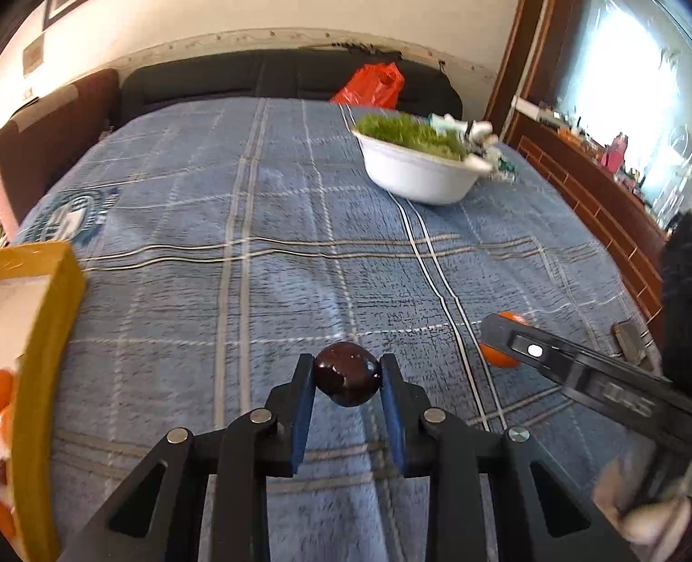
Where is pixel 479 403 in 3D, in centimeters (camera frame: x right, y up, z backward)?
(8.3, -7.6, -14.8)

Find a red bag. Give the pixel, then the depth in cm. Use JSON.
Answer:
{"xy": [372, 85], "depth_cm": 80.9}

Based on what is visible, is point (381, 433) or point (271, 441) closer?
point (271, 441)

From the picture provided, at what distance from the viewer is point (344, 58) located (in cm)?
106.1

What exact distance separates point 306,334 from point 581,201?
105.6 cm

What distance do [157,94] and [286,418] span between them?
160.0 centimetres

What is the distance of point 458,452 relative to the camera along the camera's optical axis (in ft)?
0.20

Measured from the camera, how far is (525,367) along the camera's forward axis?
0.552ft

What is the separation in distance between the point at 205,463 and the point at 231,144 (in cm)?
38.4

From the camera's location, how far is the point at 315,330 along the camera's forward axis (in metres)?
0.17

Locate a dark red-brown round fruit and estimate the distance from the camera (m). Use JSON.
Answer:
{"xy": [347, 380], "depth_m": 0.108}

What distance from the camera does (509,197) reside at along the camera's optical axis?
1.110ft

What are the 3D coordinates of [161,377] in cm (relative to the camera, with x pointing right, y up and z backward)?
(-10.6, -5.5, -12.8)

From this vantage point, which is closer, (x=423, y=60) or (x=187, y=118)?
(x=187, y=118)

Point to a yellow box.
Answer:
(48,347)

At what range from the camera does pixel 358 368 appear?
110 millimetres

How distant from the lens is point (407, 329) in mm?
177

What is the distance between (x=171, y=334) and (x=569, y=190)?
1.17 meters

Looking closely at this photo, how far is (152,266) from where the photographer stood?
17.8cm

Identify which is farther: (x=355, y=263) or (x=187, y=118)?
(x=187, y=118)
